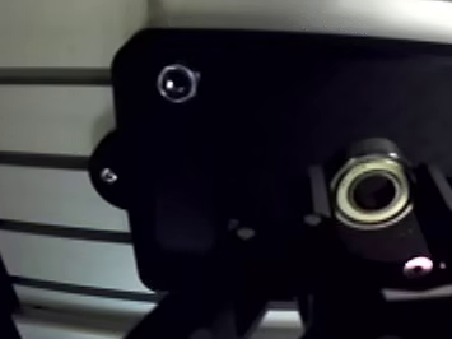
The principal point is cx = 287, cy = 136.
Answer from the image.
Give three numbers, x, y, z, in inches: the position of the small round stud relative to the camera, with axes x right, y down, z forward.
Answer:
(-1.9, -0.9, 8.4)
